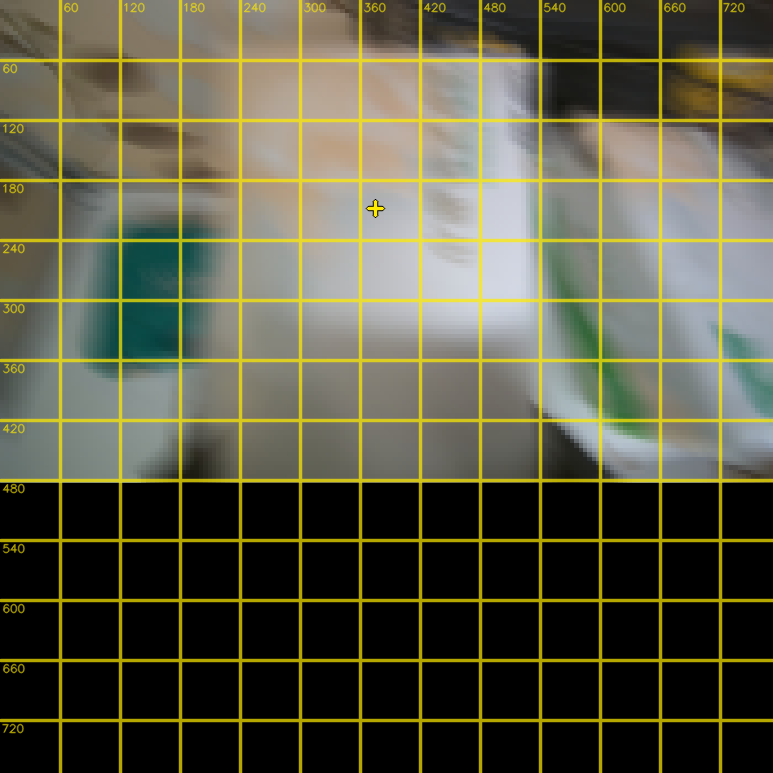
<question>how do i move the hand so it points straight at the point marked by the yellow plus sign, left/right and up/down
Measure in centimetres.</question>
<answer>The offset is 0 cm to the left and 7 cm up.</answer>
